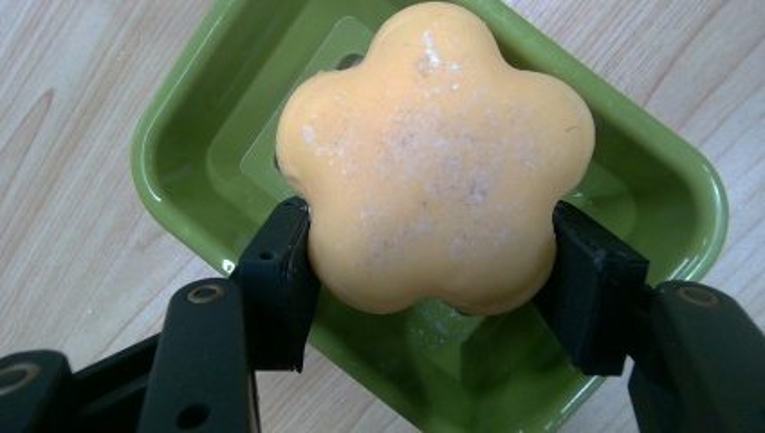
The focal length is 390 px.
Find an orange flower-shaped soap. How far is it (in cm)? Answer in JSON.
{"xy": [433, 139], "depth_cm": 6.8}
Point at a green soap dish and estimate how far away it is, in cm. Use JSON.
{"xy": [471, 374], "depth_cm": 11.3}
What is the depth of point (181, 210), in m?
0.10
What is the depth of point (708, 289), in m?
0.07
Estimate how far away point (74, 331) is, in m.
0.15
